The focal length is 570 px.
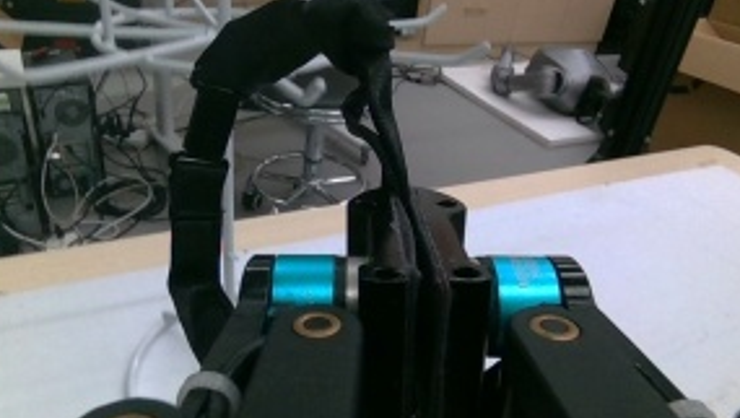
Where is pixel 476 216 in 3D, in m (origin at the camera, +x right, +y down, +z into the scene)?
(0.098, 0.007, 0.528)

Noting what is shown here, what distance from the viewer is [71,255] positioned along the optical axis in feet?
1.42

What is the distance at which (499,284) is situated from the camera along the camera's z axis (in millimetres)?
86

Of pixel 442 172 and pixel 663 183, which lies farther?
pixel 442 172

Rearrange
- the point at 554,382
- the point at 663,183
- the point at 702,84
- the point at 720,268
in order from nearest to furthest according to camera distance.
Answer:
the point at 554,382 → the point at 720,268 → the point at 663,183 → the point at 702,84

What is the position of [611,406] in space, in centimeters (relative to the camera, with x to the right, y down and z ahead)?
(2.5, 2.0, 5.9)

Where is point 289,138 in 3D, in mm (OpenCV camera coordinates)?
(-313, -270, 2161)

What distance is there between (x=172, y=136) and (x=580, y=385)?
200.5 centimetres

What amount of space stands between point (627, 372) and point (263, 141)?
2104mm

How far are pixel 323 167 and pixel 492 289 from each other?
6.124ft

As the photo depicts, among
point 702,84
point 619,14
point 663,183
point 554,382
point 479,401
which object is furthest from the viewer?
point 619,14

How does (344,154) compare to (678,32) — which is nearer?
(678,32)

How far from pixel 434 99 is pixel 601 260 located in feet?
7.55

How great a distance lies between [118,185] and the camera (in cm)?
163.8

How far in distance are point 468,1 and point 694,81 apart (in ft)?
4.56

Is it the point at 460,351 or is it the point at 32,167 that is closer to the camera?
the point at 460,351

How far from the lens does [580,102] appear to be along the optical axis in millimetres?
2553

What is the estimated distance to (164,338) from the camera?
0.35m

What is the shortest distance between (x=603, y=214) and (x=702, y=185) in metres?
0.17

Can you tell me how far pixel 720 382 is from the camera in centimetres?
38.4

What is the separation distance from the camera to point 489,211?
540 millimetres

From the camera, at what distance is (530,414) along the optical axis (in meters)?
0.07

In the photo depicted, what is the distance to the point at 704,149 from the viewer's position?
31.46 inches
